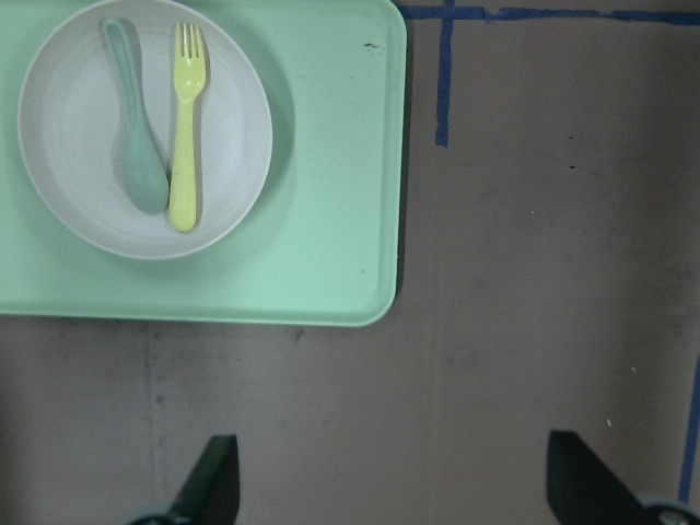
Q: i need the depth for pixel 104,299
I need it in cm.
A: Somewhere near 43.0cm.
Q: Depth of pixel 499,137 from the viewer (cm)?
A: About 40.8cm from the camera.
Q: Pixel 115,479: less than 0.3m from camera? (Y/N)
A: N
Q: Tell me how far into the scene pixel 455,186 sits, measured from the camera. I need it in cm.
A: I'd estimate 41.5cm.
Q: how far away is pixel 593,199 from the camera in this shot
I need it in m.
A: 0.416m from the camera.
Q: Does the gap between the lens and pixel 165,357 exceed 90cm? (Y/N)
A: N
